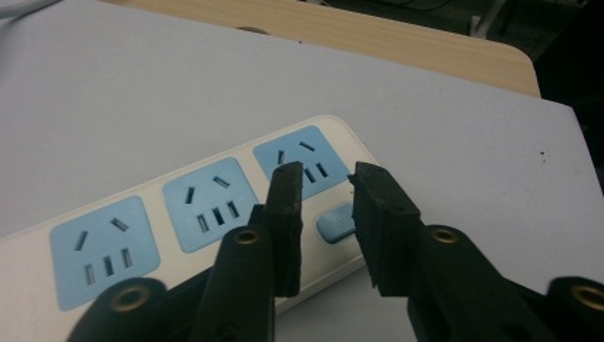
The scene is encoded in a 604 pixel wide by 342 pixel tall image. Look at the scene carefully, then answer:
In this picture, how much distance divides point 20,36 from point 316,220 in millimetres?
267

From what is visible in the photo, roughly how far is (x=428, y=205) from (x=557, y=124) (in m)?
0.12

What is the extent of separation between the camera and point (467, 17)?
119.5 cm

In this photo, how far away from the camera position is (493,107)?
0.21m

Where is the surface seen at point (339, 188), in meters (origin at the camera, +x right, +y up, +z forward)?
(0.016, -0.008, 0.133)

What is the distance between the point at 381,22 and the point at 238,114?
16.3 centimetres

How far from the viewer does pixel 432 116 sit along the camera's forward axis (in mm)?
201

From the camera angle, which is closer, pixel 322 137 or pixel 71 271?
pixel 71 271

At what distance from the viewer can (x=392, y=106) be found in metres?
0.20

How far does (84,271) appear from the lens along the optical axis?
0.359ft

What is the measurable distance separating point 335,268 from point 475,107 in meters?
0.16

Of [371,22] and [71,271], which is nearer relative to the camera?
[71,271]

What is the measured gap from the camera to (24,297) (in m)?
0.10

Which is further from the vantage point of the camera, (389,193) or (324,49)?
(324,49)

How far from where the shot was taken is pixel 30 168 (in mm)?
167

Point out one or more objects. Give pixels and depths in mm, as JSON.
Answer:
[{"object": "blue switch", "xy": [335, 221], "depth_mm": 124}, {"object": "power strip", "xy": [143, 235], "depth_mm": 117}]

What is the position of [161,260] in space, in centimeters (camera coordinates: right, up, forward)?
(-5.1, -3.3, 11.3)

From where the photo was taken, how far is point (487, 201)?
0.549 ft
